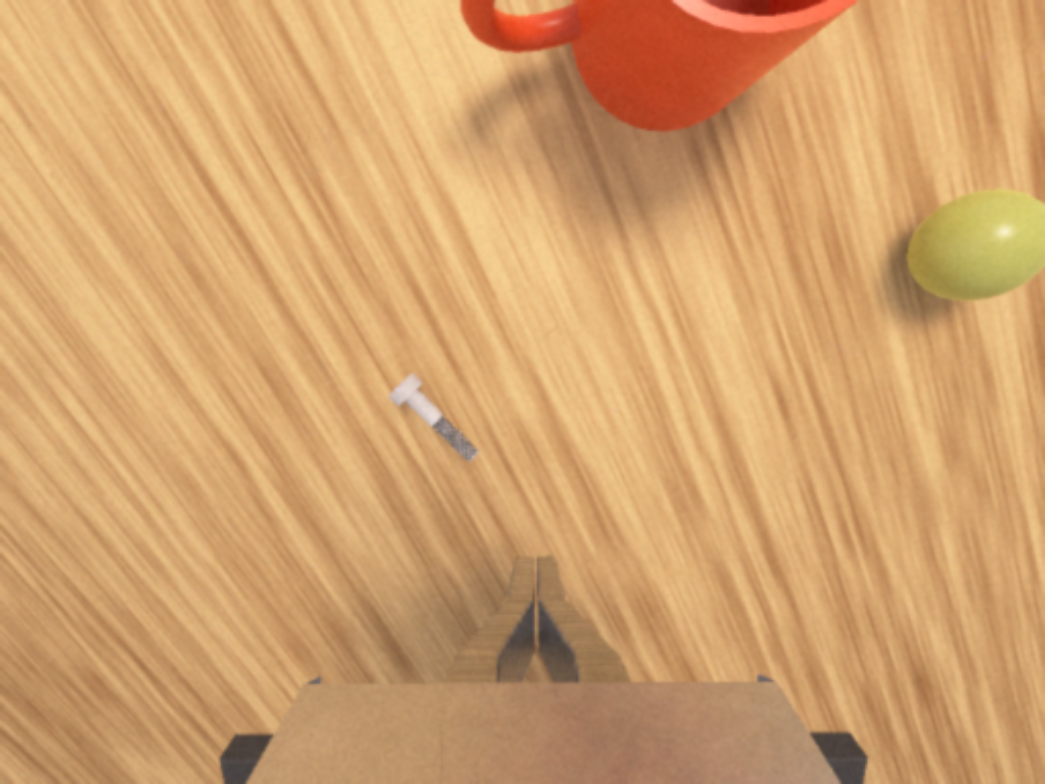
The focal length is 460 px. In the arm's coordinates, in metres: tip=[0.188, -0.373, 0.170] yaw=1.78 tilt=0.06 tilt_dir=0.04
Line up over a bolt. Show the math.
Bolt: at (433, 415)
Going straight down, the gripper lands at: (535, 480)
Error right in the image ~ -0.045 m
Error up in the image ~ 0.038 m
Image right, in the arm's axes = (cos(yaw), sin(yaw)) = (cos(1.78), sin(1.78)) = (-0.208, 0.978)
Image up, in the arm's axes = (-sin(yaw), cos(yaw)) = (-0.978, -0.208)
Move = error right * image right + error up * image up = -0.045 * (-0.208, 0.978) + 0.038 * (-0.978, -0.208) = (-0.028, -0.052) m
Goal = tip + move = (0.188, -0.373) + (-0.028, -0.052) = (0.160, -0.425) m
Distance to move = sqrt((-0.028)**2 + (-0.052)**2) = 0.059 m
Lined up already (within 0.02 m)? 0.059 >= 0.02, so no
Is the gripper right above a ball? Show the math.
Ball: at (980, 246)
Going straight down, the gripper lands at: (535, 480)
Error right in the image ~ 0.155 m
Error up in the image ~ 0.105 m
Image right, in the arm's axes = (cos(yaw), sin(yaw)) = (cos(1.78), sin(1.78)) = (-0.208, 0.978)
Image up, in the arm's axes = (-sin(yaw), cos(yaw)) = (-0.978, -0.208)
Move = error right * image right + error up * image up = 0.155 * (-0.208, 0.978) + 0.105 * (-0.978, -0.208) = (-0.135, 0.130) m
Goal = tip + move = (0.188, -0.373) + (-0.135, 0.130) = (0.053, -0.243) m
Distance to move = sqrt((-0.135)**2 + 0.130**2) = 0.187 m
Lined up (within 0.02 m)? 0.187 >= 0.02, so no
